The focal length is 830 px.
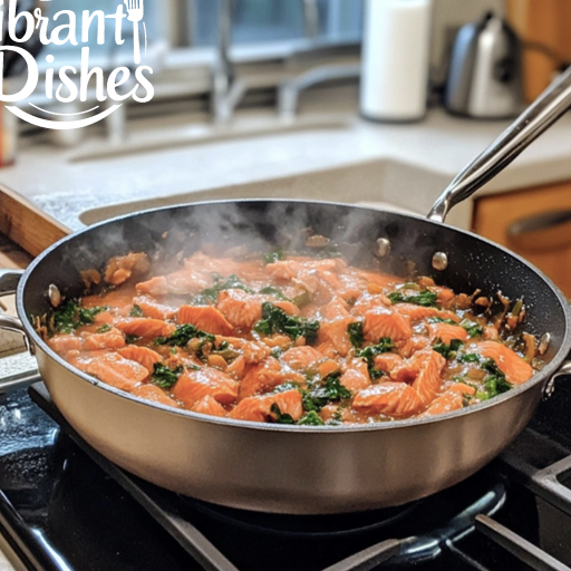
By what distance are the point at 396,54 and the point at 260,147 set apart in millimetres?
532

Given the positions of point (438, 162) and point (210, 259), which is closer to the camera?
point (210, 259)

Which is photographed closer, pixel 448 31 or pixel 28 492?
pixel 28 492

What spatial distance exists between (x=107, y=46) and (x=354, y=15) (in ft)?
3.04

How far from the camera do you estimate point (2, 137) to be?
201cm

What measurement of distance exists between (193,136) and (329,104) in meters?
0.61

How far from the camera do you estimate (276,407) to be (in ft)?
2.77

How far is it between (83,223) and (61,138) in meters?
0.79

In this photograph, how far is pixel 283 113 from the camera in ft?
8.54

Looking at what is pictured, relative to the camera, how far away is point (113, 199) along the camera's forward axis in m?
1.64

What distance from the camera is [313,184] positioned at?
200 centimetres

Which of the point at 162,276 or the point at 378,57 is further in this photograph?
the point at 378,57

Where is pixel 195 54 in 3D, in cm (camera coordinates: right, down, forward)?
(-29, -74, 262)

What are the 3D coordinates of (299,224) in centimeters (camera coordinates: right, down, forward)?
(2, -9, 126)

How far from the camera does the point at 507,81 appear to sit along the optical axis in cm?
250

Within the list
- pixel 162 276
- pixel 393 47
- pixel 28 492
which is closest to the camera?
pixel 28 492

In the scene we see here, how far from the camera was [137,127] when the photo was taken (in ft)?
8.09

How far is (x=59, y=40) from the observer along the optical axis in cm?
227

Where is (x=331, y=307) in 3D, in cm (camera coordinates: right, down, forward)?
(6, 3, 113)

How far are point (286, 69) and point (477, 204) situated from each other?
0.98 metres

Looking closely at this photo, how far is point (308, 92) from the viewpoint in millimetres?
2751

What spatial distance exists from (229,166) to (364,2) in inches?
43.9

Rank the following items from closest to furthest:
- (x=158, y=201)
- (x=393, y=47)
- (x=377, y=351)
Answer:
(x=377, y=351) → (x=158, y=201) → (x=393, y=47)
